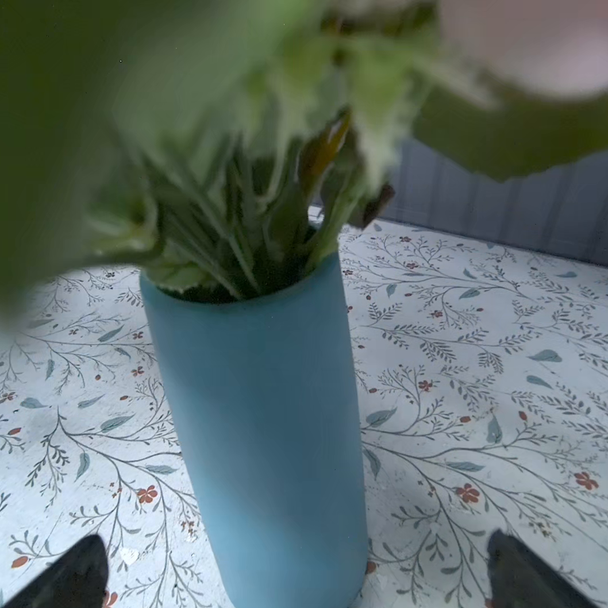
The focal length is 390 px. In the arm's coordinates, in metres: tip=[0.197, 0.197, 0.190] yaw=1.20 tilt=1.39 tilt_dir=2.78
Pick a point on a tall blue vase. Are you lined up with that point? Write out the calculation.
Tall blue vase: at (270, 454)
Where the gripper would land if lowered straight down: below the picture
Offset right in the picture ≈ -0.012 m
Offset up in the picture ≈ 0.051 m
Picture right, in the arm's axes = (cos(yaw), sin(yaw)) = (cos(1.20), sin(1.20)) = (0.362, 0.932)
Picture up, in the arm's axes = (-sin(yaw), cos(yaw)) = (-0.932, 0.362)
Move = offset right · picture right + offset up · picture up = -0.012 · (0.362, 0.932) + 0.051 · (-0.932, 0.362) = (-0.052, 0.007) m
Goal = tip + move = (0.197, 0.197) + (-0.052, 0.007) = (0.145, 0.204) m
Length of the move = √((-0.052)² + 0.007²) = 0.052 m
Lined up (within 0.02 m)? 0.052 ≥ 0.02, so no
